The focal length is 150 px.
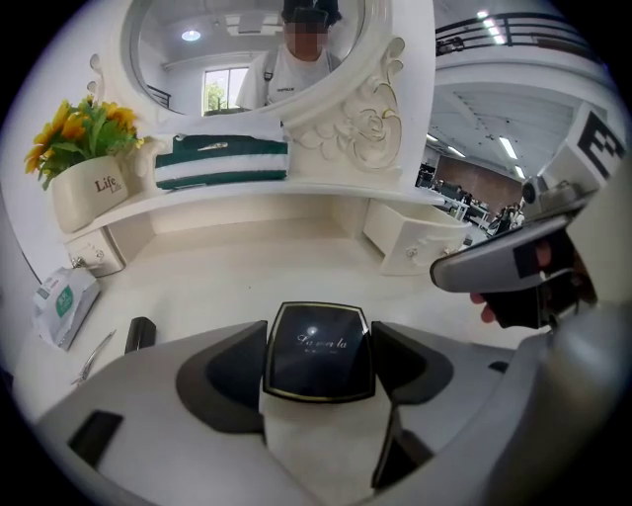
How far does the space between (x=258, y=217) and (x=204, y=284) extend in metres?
0.165

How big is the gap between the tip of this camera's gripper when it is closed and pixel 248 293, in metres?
0.086

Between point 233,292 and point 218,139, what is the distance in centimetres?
15.6

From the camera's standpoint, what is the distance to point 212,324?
0.354 feet

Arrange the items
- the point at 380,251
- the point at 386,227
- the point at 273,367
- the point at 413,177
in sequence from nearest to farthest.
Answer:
the point at 273,367 → the point at 386,227 → the point at 380,251 → the point at 413,177

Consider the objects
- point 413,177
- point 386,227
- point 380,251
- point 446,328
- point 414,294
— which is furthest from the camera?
point 413,177

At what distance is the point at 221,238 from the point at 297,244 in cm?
12.4

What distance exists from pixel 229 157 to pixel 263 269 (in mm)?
129

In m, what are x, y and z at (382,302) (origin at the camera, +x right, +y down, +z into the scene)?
(0.068, 0.053, 0.145)

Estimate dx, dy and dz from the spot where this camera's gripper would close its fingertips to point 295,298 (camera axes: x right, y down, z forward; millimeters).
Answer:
(-30, -7, 32)

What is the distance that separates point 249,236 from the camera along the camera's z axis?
0.737 ft

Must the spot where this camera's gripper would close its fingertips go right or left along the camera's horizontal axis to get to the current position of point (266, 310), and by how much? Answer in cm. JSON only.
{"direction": "left", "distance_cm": 5.5}

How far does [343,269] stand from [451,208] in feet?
18.082

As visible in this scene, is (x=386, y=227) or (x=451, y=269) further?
(x=386, y=227)

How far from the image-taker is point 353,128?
0.222 metres

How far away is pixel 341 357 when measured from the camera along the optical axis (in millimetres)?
78

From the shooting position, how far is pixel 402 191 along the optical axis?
0.194 meters

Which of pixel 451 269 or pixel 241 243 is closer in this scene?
pixel 451 269

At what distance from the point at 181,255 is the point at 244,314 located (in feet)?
0.490

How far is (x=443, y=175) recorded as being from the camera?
4065mm

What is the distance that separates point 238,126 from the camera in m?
0.114

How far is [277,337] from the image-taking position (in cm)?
8.8

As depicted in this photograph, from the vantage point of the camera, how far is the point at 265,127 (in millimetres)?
129

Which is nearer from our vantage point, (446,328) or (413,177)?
(446,328)

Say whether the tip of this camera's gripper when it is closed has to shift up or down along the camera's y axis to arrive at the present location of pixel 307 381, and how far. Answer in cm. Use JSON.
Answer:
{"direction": "down", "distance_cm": 2.1}

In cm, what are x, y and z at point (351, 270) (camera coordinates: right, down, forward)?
(4.2, 2.3, 18.3)

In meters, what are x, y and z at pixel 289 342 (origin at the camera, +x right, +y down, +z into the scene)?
(-0.018, 0.059, 0.087)
